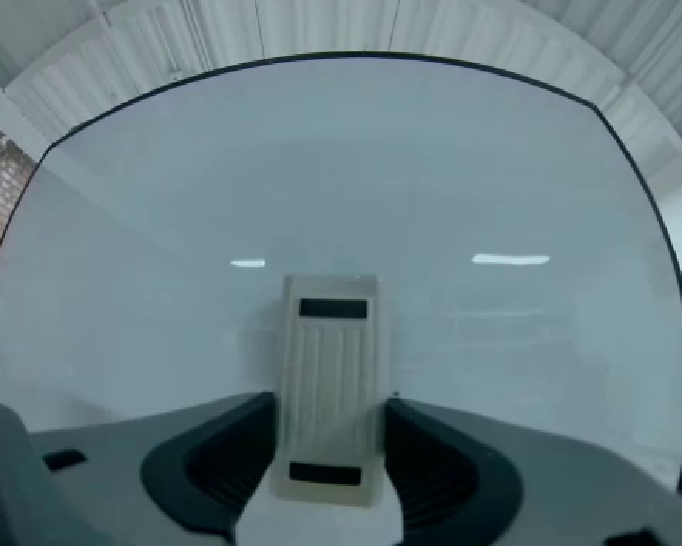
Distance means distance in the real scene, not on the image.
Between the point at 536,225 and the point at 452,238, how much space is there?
3.41 inches

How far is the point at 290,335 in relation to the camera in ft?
0.322

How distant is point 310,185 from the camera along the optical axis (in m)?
0.187

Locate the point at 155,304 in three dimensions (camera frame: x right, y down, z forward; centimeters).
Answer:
(-15.2, 2.6, 15.8)

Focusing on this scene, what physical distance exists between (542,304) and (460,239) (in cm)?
8.2

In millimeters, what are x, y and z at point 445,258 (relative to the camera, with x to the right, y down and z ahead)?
(76, -11, 162)

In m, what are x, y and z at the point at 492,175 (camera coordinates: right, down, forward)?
(0.142, -0.090, 0.188)

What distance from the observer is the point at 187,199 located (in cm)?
19.0

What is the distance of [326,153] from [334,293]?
0.153 metres

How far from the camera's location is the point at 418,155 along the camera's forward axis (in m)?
0.195

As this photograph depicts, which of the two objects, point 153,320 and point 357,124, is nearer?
point 153,320

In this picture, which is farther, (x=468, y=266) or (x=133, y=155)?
(x=133, y=155)

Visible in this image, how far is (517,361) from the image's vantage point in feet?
0.449

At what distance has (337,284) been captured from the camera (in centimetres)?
10.3

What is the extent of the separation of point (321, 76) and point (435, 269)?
0.928ft

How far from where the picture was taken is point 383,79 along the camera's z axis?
0.243 m

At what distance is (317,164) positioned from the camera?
0.195 m

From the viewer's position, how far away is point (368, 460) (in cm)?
9.0

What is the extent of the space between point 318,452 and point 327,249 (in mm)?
126

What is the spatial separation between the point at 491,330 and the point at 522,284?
47 mm

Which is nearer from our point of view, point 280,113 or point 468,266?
point 468,266
